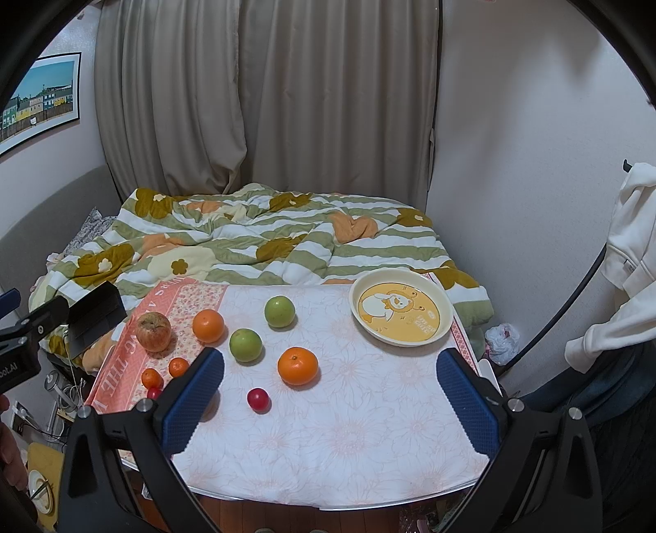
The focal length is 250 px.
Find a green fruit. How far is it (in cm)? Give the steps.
Pixel: (279, 310)
Endpoints: (280, 295), (280, 327)
Span in the image = 327 - 295 = 32 px
Actual span ~ 5.4 cm
Depth = focal length * actual span / span in the image = 250 * 5.4 / 32 = 42.2 cm
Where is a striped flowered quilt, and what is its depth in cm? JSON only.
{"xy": [256, 235], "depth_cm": 98.3}
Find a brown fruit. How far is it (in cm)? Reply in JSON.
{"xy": [153, 326], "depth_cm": 34.3}
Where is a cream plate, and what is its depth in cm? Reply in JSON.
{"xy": [399, 306], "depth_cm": 48.0}
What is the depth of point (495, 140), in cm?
72.8
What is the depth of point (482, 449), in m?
0.060
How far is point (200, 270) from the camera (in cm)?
83.6
